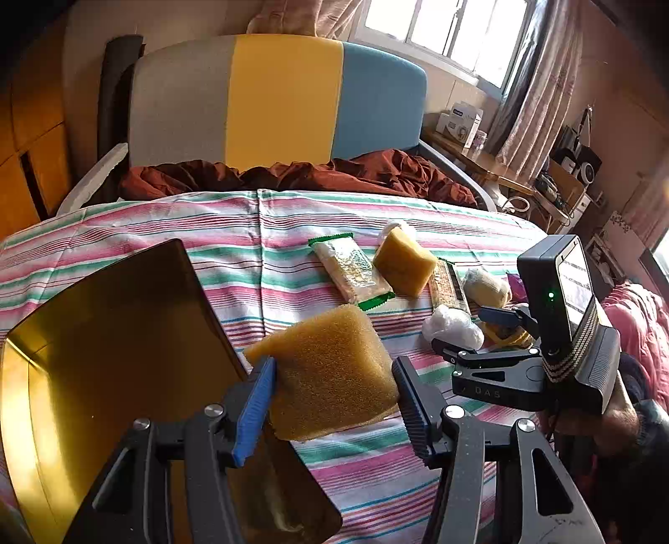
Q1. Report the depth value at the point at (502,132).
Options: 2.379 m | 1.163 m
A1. 1.163 m

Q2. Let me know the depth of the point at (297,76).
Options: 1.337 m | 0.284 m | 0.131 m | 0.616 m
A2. 0.616 m

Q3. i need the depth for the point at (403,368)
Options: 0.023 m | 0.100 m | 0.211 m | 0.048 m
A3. 0.100 m

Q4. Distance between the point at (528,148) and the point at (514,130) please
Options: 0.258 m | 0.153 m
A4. 0.153 m

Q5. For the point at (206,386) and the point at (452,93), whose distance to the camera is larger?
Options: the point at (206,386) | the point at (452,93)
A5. the point at (452,93)

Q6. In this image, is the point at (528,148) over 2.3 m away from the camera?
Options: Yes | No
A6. No

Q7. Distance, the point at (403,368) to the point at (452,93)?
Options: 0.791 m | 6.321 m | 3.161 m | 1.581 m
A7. 1.581 m

